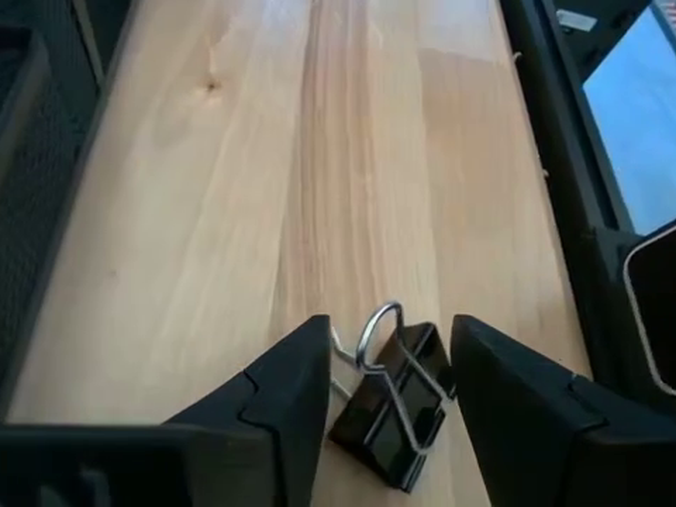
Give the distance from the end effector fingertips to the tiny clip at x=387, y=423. around 2.0 cm
